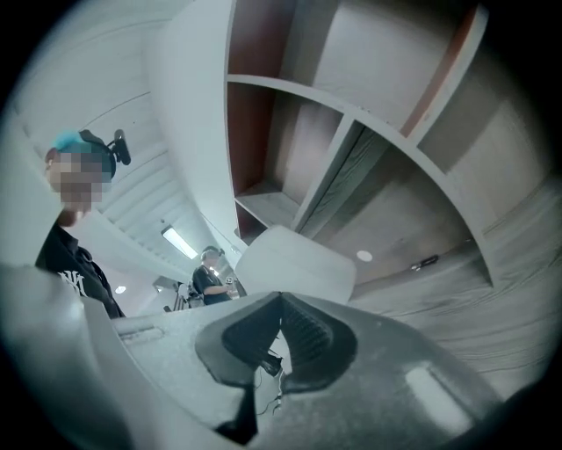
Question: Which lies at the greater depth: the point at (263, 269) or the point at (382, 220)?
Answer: the point at (382, 220)

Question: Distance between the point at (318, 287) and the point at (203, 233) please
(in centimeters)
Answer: 323.4 centimetres

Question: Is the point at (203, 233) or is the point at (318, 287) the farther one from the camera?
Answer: the point at (203, 233)

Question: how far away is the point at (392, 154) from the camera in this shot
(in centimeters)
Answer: 18.0 centimetres

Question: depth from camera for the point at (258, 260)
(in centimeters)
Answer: 20.3 centimetres

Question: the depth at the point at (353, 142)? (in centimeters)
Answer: 19.5 centimetres

